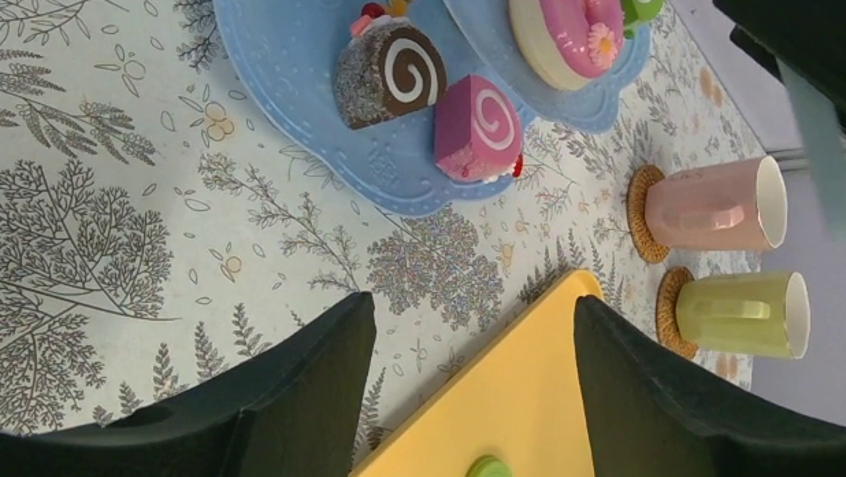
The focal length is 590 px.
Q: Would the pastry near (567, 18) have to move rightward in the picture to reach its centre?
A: No
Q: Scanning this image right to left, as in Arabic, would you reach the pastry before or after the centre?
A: Before
